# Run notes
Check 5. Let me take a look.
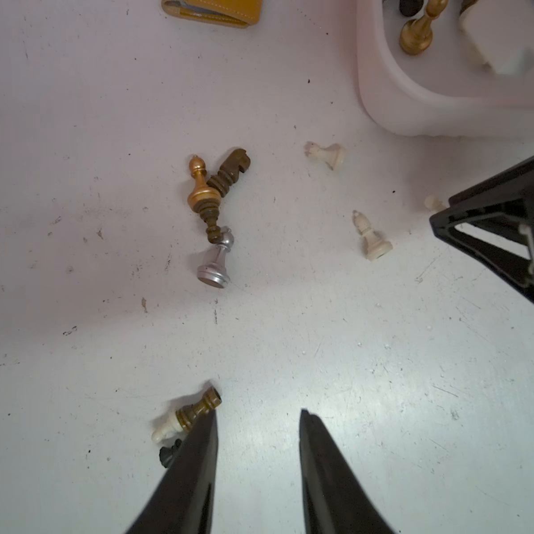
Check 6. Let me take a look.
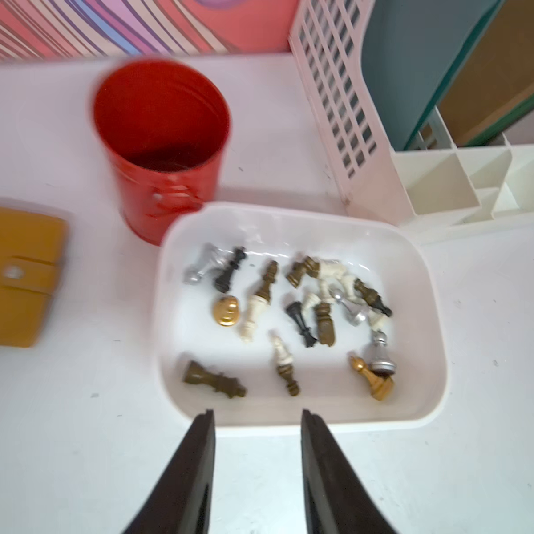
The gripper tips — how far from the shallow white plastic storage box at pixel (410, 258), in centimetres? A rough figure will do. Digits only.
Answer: 26
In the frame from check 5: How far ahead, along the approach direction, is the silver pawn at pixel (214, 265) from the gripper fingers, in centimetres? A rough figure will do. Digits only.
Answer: 13
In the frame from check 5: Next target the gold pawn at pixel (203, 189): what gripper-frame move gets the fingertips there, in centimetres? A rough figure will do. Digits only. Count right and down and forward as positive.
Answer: (-4, -3, 15)
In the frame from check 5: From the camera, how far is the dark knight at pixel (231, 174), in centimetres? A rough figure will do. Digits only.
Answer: 23
